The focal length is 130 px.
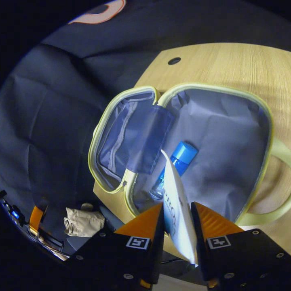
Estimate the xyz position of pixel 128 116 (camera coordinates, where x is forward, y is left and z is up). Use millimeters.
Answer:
(387, 55, 98)

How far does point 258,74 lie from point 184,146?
29.3 cm

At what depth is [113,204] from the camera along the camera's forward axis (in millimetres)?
368

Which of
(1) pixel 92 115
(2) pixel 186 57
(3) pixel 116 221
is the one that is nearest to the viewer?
(2) pixel 186 57

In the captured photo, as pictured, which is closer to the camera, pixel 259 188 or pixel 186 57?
pixel 259 188

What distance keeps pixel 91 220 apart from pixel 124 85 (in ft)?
3.467

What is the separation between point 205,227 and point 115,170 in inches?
11.60

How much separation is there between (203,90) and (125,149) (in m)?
0.241

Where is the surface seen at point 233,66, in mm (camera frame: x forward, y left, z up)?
(230, -221, 257)

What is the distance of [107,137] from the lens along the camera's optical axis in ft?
1.381

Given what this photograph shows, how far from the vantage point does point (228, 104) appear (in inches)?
7.32

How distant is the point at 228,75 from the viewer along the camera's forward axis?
238 millimetres

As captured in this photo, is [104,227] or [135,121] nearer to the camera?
[135,121]

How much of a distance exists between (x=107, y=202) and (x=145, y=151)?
285 millimetres

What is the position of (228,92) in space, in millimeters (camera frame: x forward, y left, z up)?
(164, -131, 102)

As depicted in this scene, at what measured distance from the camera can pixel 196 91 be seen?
0.216 m

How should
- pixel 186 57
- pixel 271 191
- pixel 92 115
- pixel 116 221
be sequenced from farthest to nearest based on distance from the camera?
pixel 92 115
pixel 116 221
pixel 186 57
pixel 271 191

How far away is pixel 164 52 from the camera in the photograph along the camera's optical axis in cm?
44.3

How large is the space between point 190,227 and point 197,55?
509 mm

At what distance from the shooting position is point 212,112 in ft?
0.760

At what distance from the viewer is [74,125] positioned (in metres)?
0.785

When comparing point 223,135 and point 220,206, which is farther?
point 223,135

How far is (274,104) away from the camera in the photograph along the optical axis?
153mm
